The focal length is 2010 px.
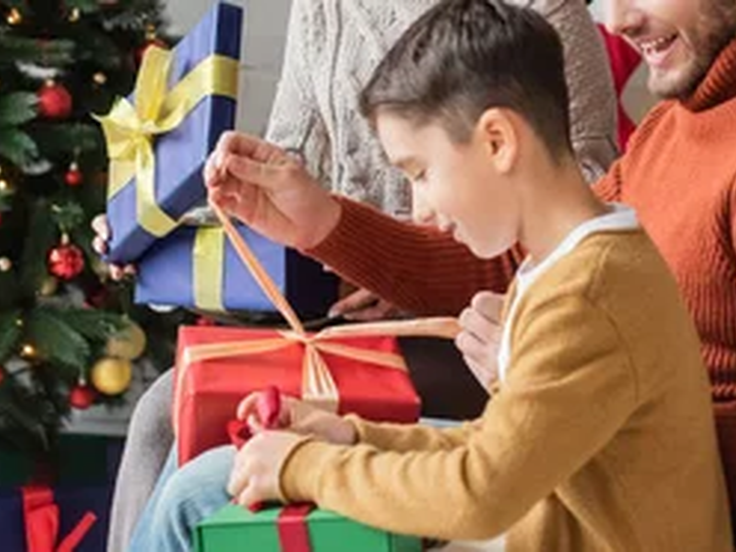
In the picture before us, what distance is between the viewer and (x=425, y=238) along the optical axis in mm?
2132

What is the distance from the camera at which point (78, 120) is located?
313cm

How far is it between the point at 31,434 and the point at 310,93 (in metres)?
0.94

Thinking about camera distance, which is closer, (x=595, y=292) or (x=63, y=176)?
(x=595, y=292)

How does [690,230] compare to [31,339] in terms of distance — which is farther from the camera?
[31,339]

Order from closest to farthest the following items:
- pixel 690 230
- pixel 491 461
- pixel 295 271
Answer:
pixel 491 461
pixel 690 230
pixel 295 271

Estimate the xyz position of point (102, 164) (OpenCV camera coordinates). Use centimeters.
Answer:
(-40, -17, 308)

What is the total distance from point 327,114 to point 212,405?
0.95 m

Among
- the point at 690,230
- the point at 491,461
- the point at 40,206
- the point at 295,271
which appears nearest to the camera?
the point at 491,461

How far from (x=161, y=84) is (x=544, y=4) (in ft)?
1.85

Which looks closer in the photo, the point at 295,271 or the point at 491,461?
the point at 491,461

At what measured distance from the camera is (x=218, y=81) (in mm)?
1840

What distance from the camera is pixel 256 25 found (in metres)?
3.76

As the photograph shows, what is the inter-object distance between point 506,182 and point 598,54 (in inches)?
38.0

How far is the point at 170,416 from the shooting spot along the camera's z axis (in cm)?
203

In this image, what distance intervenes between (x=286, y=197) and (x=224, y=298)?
9.9 inches

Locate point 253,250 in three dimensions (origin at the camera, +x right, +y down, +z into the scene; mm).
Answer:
(-119, -26, 2106)

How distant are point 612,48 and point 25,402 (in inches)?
46.0

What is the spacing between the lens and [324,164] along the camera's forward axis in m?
2.58

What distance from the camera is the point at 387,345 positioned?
1.76 meters

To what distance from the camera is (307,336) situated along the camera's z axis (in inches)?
67.8

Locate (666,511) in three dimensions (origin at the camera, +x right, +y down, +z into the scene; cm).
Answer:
(21, 17, 142)

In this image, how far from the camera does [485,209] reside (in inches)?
57.5
